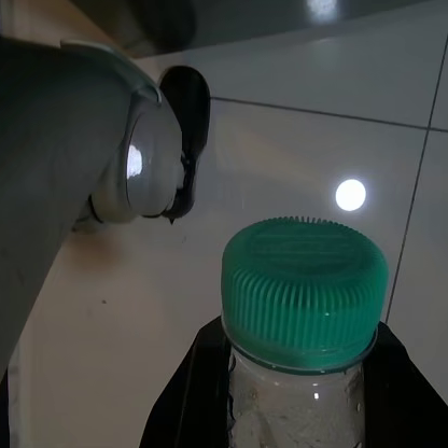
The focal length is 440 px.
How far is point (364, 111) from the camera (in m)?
0.60
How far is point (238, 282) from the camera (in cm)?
7.5
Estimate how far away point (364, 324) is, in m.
0.07
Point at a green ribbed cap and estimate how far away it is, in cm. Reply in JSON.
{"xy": [305, 281], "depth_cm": 7.1}
